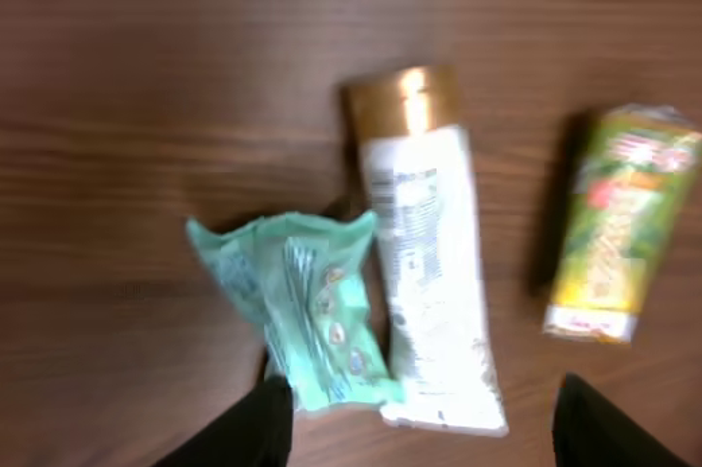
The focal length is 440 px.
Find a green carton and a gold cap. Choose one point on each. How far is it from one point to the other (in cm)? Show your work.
Green carton: pixel (619, 221), depth ≈ 24.1 cm
Gold cap: pixel (407, 104), depth ≈ 18.0 cm
Offset across the image ≈ 12.4 cm
Depth offset = 24.1 − 18.0 = 6.1 cm
Distance = √(offset across the image² + depth offset²) = √(12.4² + 6.1²) = 13.8 cm
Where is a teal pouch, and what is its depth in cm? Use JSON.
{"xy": [305, 308], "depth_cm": 17.8}
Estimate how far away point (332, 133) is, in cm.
21.4
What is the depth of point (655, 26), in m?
0.26
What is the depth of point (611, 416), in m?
0.07
